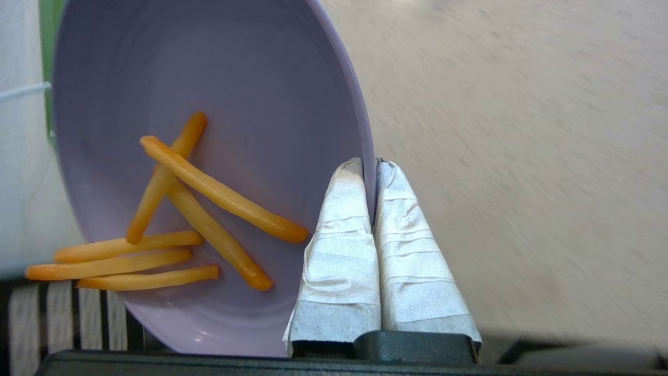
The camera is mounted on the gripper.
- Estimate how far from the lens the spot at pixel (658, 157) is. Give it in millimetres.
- The spot at pixel (658, 157) lies at roughly 211 mm from the camera.
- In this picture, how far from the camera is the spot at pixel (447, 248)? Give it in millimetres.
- The depth at the spot at pixel (447, 248) is 259 mm.
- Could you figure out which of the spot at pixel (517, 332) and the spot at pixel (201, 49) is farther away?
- Comparing the spot at pixel (201, 49) and the spot at pixel (517, 332), the more distant object is the spot at pixel (517, 332).
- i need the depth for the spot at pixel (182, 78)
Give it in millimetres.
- From the look of it, the spot at pixel (182, 78) is 175 mm from the camera.
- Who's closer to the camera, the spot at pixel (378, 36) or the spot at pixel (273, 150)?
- Between the spot at pixel (378, 36) and the spot at pixel (273, 150), the one that comes first in depth is the spot at pixel (273, 150).
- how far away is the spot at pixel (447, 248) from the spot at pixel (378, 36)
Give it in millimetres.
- Between the spot at pixel (378, 36) and the spot at pixel (447, 248), the distance is 186 mm.
